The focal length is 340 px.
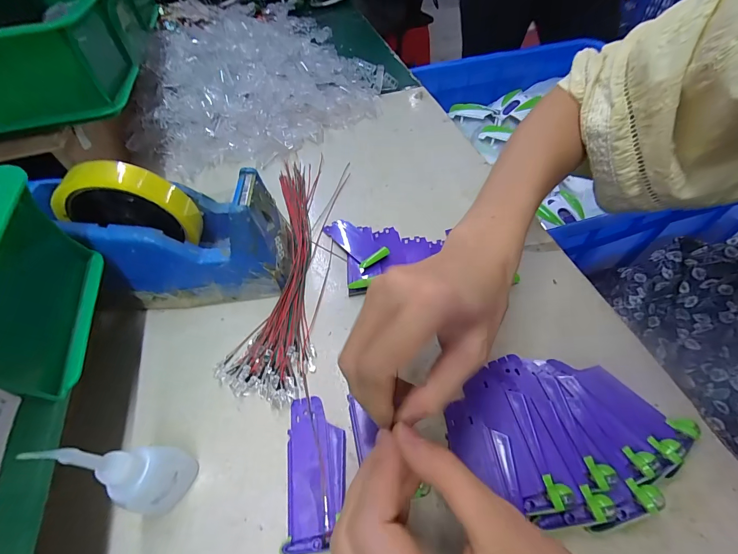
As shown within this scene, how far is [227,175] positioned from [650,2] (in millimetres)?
2278

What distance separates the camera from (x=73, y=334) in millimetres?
213

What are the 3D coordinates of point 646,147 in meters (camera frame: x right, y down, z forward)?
(0.204, -0.095, 0.251)

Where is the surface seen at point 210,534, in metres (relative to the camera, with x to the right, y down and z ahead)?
(-0.096, 0.156, 0.207)

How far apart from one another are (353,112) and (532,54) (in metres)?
0.465

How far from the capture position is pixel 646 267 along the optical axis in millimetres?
363

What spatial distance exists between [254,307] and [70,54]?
26.4cm

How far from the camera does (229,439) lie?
0.239 m

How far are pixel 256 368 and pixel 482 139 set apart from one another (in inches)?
22.95

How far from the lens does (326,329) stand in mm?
286

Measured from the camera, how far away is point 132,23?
43.9 centimetres

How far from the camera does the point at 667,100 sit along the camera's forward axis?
0.225m

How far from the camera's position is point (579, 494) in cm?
19.4

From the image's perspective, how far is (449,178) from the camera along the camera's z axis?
39.9cm

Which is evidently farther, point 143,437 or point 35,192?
point 35,192

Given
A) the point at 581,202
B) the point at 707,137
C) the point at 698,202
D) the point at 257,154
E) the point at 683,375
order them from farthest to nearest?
1. the point at 581,202
2. the point at 257,154
3. the point at 683,375
4. the point at 698,202
5. the point at 707,137

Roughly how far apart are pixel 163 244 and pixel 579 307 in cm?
33.7

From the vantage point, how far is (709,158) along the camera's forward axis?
236 mm

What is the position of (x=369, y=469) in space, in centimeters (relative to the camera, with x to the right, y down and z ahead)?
(0.0, 8.2, 14.5)

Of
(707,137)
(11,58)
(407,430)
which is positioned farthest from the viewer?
(11,58)

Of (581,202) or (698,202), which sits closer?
(698,202)

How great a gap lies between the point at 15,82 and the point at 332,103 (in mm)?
323

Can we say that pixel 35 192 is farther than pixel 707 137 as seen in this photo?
Yes
